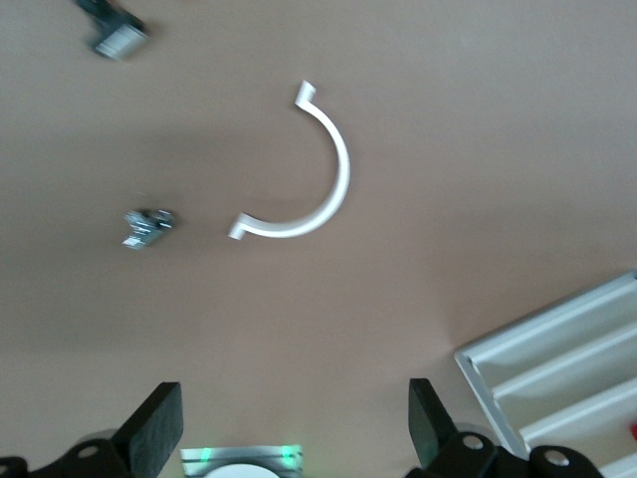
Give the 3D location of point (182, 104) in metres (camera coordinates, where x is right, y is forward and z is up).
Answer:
(-0.150, 0.414, 0.150)

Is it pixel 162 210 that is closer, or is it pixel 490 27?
pixel 490 27

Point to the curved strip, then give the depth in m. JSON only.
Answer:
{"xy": [342, 180], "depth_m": 0.443}

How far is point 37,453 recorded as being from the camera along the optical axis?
604 millimetres

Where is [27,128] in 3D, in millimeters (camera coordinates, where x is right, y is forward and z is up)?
(-319, 414, 124)

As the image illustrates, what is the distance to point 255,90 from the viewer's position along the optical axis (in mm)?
413

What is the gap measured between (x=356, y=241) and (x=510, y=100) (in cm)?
23.9

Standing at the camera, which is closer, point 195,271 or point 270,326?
point 195,271

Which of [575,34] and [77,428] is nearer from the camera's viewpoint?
[575,34]

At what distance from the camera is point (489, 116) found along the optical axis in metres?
0.438

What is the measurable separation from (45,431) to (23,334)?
183mm

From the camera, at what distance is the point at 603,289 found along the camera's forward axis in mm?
525

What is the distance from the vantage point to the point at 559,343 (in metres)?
0.541

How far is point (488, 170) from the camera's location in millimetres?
464

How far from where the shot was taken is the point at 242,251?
487 mm

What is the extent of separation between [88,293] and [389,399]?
46.1 centimetres

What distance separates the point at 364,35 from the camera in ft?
1.306

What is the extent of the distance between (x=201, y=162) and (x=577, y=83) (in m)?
0.434
